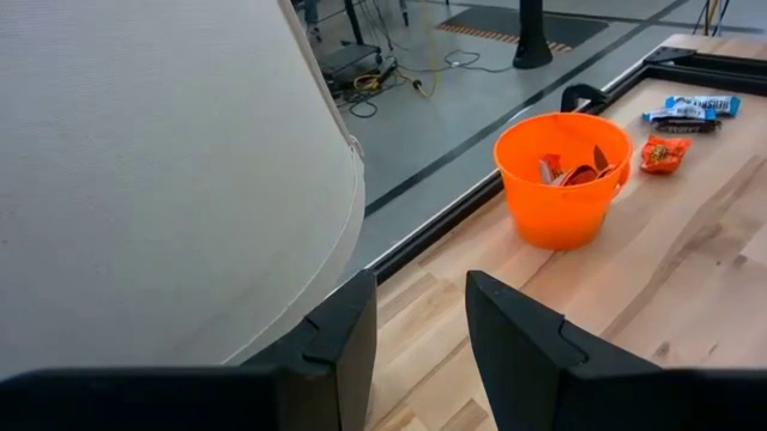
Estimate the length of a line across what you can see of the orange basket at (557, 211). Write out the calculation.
Real size ≈ 16.6 cm
Opposite edges: (552, 114), (588, 241)
Size in pixels = √((588 - 552)² + (241 - 114)²) = 132 px
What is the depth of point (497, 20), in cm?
333.3
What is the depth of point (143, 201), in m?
0.13
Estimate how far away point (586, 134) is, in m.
0.48
